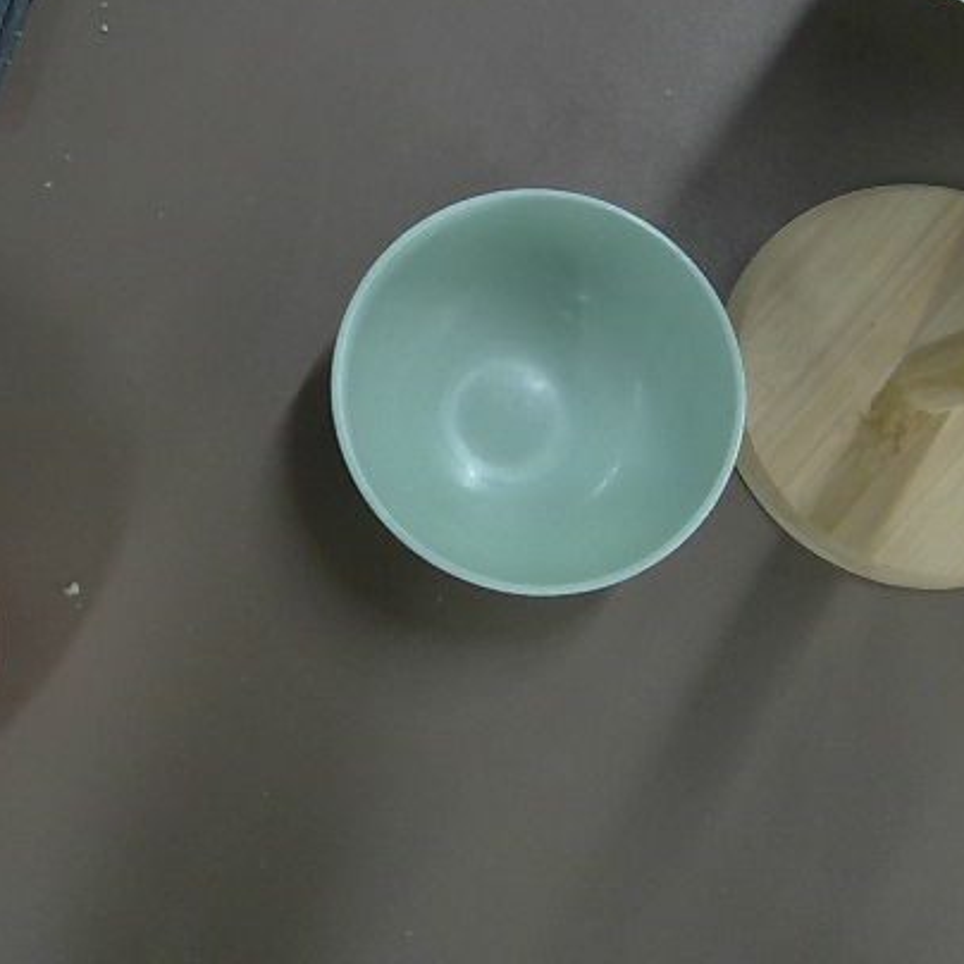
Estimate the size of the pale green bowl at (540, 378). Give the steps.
Real span: about 13.4 cm
Opposite edges: (332, 391), (743, 391)
Span in the image = 743 - 332 = 411 px
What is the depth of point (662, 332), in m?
0.381
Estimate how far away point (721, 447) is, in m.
0.358
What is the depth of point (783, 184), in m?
0.428
